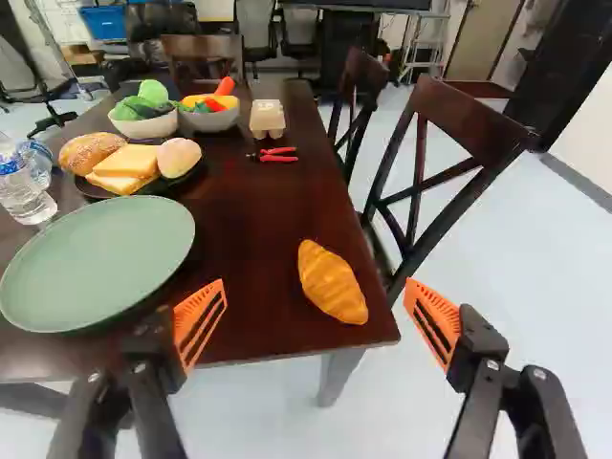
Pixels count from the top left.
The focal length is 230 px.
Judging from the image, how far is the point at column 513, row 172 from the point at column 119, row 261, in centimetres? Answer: Around 270.0 centimetres.
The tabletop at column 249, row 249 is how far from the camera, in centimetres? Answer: Around 36.3 centimetres.
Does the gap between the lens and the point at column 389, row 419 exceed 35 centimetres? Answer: Yes.
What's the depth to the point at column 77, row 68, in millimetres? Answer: Around 2685 millimetres.
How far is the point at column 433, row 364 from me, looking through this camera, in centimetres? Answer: Around 89.7 centimetres.
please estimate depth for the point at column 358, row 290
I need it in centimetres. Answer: Around 28.1 centimetres.
